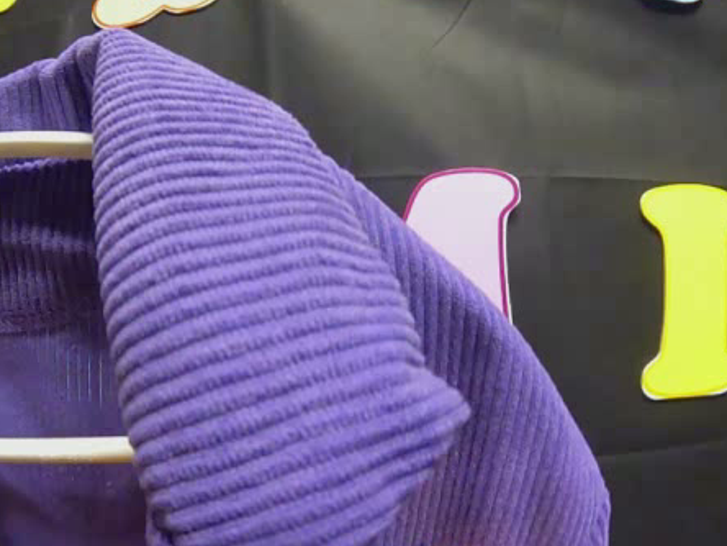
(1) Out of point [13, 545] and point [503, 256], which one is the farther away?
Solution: Point [503, 256].
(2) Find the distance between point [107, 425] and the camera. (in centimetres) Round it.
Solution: 12 centimeters.
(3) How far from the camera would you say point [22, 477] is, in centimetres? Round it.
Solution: 12 centimeters.
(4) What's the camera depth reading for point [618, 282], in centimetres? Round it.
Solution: 57 centimeters.
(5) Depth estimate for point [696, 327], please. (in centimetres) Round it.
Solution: 56 centimeters.
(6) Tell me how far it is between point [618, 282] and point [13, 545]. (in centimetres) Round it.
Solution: 62 centimeters.
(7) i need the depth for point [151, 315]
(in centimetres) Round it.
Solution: 8 centimeters.
